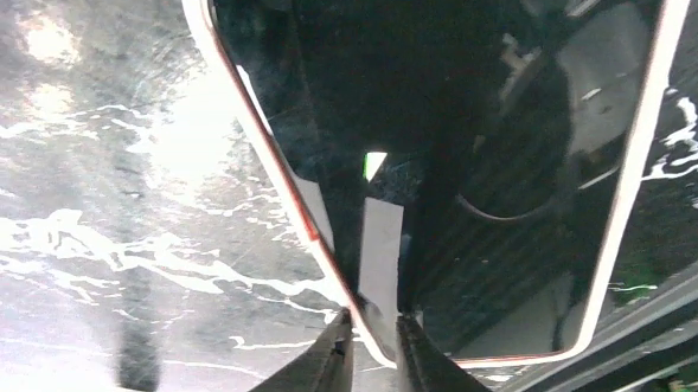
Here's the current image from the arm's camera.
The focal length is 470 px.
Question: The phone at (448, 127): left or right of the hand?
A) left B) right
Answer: B

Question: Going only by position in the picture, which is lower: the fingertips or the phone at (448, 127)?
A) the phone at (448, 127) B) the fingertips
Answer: B

